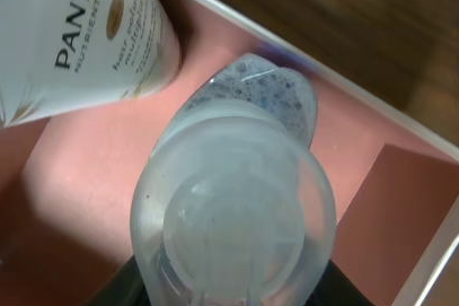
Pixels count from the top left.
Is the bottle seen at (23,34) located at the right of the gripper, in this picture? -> nope
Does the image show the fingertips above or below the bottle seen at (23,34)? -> below
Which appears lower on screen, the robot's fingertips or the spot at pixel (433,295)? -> the spot at pixel (433,295)
